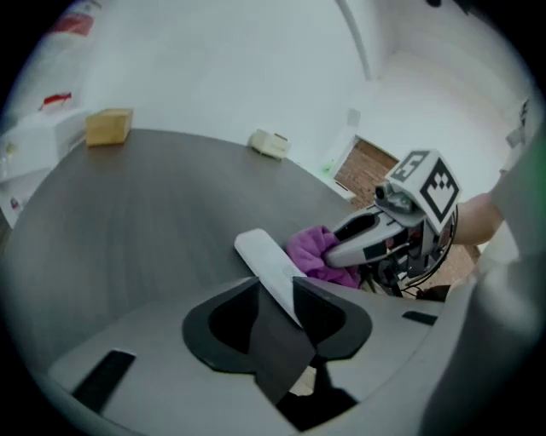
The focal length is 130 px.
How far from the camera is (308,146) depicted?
1.101 m

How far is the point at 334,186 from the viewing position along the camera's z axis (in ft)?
3.401

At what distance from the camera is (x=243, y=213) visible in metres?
0.214

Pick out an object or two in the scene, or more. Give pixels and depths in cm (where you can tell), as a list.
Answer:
- tan block (110, 126)
- remote (265, 268): 13.1 cm

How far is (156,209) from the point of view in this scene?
136 millimetres

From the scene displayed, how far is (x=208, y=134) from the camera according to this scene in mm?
536

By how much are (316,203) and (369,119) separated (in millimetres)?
1699

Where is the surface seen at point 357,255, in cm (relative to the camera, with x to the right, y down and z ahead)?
(9.2, 4.5, 12.7)

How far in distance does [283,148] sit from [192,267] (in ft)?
2.532

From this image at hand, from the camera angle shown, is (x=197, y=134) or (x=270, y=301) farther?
(x=197, y=134)

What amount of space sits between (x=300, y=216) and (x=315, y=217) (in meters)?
0.057

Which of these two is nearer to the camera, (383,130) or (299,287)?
(299,287)

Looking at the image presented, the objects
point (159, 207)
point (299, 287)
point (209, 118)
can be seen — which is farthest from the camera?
point (209, 118)

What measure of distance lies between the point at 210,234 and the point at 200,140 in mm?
495

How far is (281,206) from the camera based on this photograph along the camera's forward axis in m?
0.294

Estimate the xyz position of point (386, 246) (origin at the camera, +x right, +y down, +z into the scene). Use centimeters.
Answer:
(12.1, 3.4, 11.3)

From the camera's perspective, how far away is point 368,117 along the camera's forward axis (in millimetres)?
1153

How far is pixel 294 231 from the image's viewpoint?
0.239m
